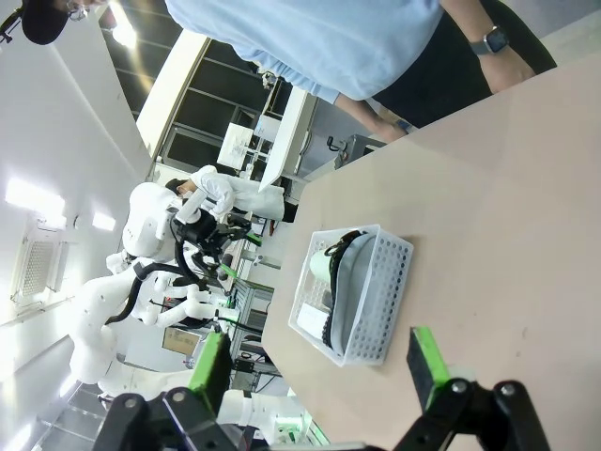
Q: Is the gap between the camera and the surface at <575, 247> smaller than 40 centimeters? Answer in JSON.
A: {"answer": true}
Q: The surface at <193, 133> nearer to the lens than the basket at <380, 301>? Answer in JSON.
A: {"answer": false}
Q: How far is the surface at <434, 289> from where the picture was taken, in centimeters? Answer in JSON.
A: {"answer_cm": 47.1}
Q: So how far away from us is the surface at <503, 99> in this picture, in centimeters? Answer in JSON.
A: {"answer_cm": 39.4}
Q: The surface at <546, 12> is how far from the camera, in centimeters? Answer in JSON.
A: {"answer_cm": 114.9}
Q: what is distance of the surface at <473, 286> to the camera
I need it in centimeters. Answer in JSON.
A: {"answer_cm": 38.7}
